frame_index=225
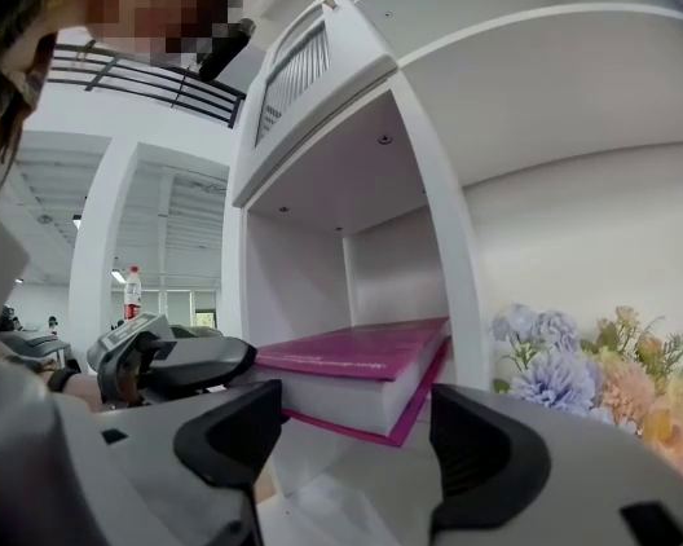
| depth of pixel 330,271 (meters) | 0.396 |
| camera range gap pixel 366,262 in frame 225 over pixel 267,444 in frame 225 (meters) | 0.334 |
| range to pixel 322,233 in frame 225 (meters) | 0.399 |
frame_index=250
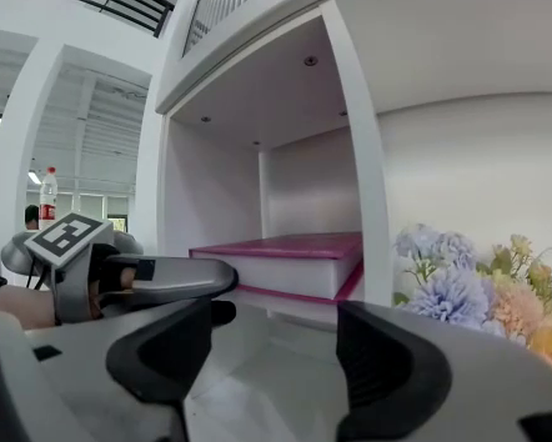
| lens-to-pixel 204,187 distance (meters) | 0.304 |
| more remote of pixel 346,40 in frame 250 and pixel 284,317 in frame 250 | pixel 284,317 in frame 250 |
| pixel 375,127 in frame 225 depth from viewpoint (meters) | 0.161 |
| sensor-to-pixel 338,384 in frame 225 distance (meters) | 0.081 |
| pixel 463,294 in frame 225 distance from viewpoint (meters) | 0.087 |
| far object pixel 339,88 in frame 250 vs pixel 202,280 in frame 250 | pixel 339,88 in frame 250 |
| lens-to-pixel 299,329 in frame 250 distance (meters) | 0.395 |
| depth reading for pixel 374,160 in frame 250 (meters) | 0.097 |
